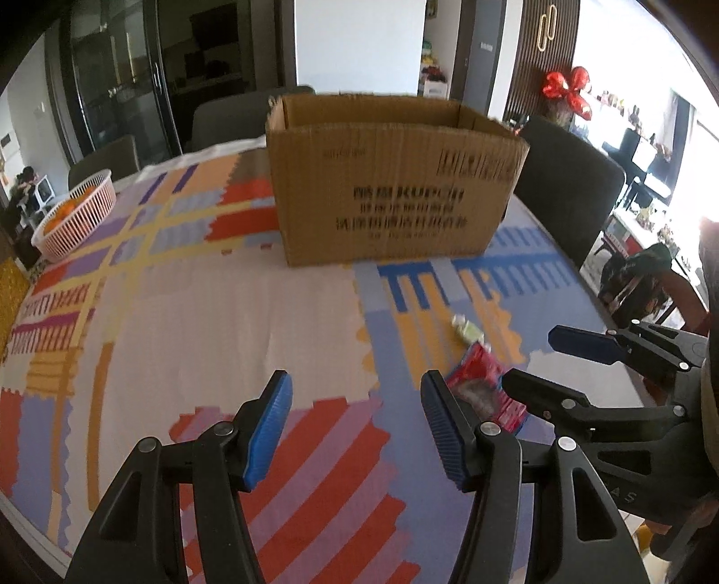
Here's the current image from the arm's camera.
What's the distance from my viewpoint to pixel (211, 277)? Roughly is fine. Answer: 28 cm
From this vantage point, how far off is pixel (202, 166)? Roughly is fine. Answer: 47 cm
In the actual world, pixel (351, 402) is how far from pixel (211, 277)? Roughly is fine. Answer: 20 cm
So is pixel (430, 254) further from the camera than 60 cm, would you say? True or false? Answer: False
